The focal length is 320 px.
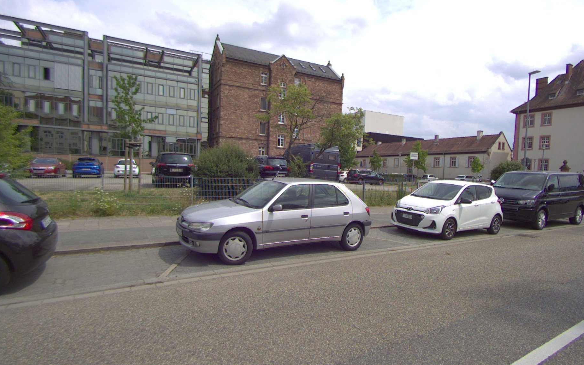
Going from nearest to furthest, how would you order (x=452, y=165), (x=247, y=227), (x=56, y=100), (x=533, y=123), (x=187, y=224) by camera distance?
(x=187, y=224)
(x=247, y=227)
(x=56, y=100)
(x=533, y=123)
(x=452, y=165)

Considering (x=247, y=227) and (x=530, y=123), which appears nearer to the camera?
(x=247, y=227)

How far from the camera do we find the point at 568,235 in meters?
8.92

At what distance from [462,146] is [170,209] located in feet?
196

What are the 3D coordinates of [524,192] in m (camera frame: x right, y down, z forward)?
(8.02, 0.33, 10.76)

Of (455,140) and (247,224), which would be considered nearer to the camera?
(247,224)

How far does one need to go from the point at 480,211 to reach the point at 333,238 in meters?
5.00

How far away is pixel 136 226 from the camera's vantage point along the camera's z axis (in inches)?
285

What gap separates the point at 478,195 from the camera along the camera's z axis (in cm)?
914

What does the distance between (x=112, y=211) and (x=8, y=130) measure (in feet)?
14.9

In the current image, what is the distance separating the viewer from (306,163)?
57.4 ft

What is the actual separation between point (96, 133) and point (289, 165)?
3688 cm

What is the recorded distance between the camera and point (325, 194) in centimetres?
716

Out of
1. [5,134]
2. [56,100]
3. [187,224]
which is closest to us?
[187,224]

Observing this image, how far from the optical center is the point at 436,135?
66.3 metres

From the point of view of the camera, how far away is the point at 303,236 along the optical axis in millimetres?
6142

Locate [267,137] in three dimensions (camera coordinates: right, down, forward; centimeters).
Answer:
(-397, -703, 5162)

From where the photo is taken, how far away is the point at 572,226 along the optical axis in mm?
10817

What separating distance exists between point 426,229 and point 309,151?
10.4 m

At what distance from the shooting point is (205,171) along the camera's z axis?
12183 millimetres

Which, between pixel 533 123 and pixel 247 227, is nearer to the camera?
pixel 247 227

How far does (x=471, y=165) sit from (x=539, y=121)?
35.8ft

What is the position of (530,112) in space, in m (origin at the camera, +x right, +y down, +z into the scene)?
(36.54, -10.35, 47.88)
